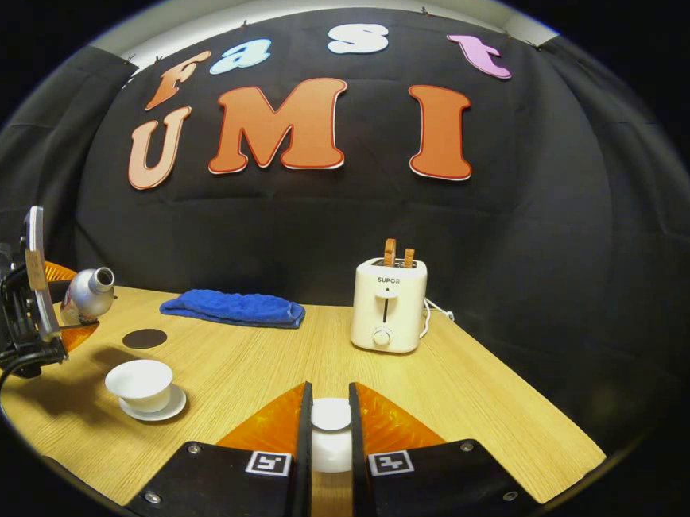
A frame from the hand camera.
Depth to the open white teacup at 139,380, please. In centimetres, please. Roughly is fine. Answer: About 18 cm.
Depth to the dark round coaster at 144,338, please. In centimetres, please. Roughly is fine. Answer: About 36 cm.
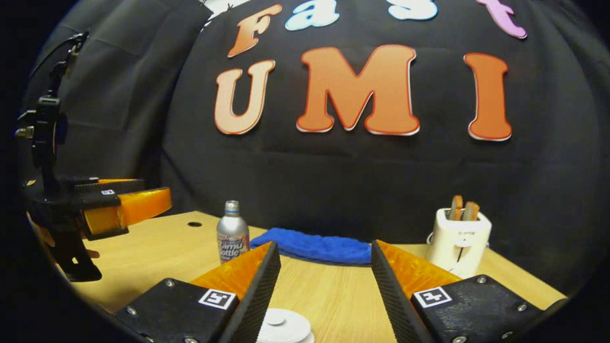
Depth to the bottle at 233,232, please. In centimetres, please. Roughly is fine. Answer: About 32 cm.
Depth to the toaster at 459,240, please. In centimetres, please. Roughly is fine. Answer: About 30 cm.
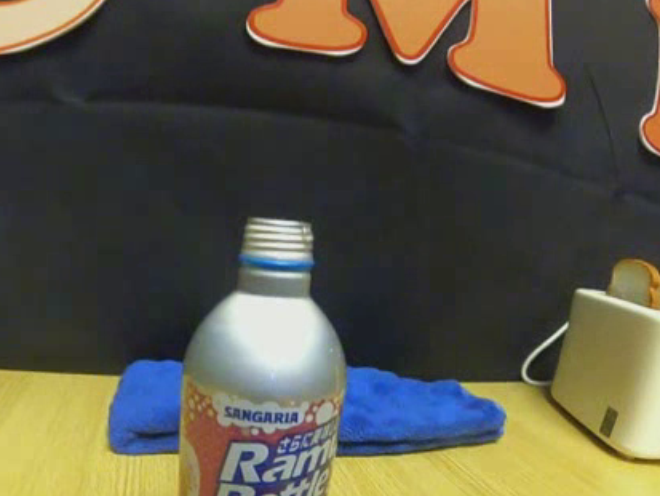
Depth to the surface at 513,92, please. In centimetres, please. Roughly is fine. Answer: About 54 cm.
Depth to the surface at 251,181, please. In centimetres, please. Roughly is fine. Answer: About 48 cm.
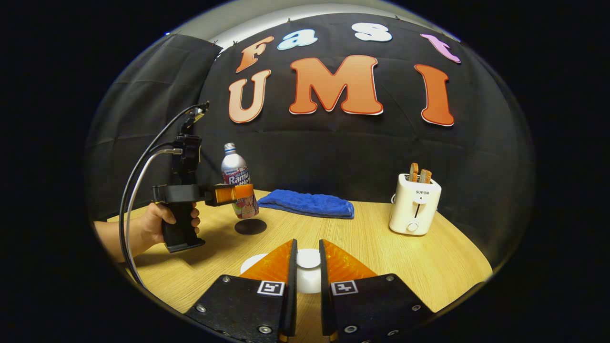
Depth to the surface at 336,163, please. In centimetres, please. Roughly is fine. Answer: About 58 cm.
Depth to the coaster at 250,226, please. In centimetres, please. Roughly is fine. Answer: About 40 cm.
